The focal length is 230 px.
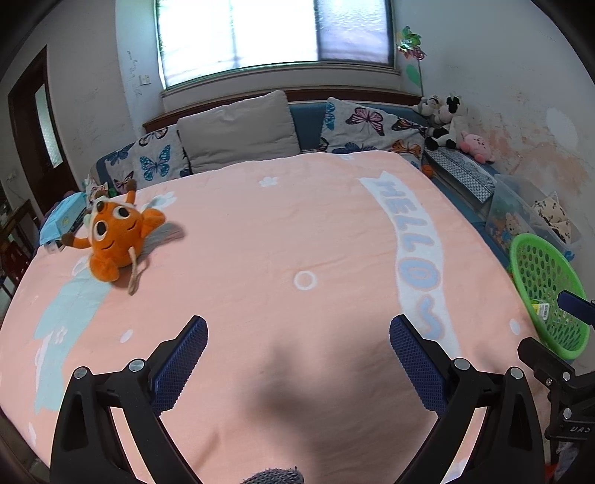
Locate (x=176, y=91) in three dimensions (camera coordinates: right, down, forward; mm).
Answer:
(-1013, -1364, 1365)

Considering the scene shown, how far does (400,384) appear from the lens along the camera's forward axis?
166mm

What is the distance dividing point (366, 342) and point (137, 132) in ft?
5.69

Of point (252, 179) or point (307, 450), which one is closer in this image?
point (307, 450)

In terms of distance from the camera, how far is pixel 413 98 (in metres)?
1.23

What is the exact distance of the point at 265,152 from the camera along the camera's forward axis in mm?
1052

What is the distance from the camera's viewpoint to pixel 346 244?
0.993ft

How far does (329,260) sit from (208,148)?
105.1 centimetres

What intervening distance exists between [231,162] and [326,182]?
0.81 metres

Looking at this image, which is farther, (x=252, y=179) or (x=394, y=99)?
(x=394, y=99)

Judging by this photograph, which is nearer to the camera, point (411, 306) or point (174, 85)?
point (411, 306)

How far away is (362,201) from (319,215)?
8.5 cm

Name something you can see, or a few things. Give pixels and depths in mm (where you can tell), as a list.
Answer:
- orange plush toy (115, 234): 261 mm
- pink blanket (279, 242): 314 mm
- blue box (61, 220)
- clear storage bin (527, 208)

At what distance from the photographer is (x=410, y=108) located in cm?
108.4

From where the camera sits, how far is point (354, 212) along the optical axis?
13.98 inches

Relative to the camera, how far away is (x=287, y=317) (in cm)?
22.9

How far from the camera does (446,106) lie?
0.89 meters

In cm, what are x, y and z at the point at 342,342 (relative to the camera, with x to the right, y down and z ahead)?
(4.3, 8.5, 20.4)
